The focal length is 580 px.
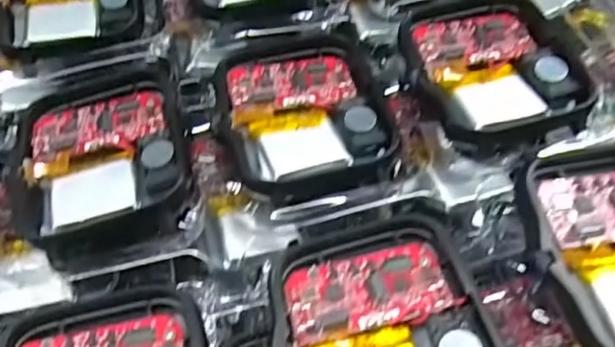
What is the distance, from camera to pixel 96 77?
0.145 metres

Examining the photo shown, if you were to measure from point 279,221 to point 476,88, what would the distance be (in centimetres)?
5.8

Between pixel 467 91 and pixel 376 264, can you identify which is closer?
pixel 376 264

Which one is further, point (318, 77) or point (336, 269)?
point (318, 77)

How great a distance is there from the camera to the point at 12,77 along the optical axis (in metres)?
0.144

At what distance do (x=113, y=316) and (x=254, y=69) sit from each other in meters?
0.067

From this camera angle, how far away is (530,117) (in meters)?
0.132

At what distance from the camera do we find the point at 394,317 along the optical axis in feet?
0.350

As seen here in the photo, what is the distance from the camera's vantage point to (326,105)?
0.138m

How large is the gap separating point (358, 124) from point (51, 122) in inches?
2.83

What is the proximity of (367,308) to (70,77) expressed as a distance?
0.093 m

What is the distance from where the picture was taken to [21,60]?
146 millimetres

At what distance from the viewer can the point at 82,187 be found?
0.412 feet

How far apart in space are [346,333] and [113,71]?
8.9 cm

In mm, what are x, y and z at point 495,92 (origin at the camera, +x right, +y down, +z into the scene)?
(45, -19, 137)

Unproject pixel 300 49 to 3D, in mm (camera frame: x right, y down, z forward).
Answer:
(-2, -32, 148)

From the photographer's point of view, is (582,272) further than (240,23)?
No

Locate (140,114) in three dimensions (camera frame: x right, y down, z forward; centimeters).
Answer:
(-3.9, -1.4, 13.6)

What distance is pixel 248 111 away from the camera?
0.134 metres

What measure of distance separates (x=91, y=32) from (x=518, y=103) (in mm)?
110

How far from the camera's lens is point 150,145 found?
128mm
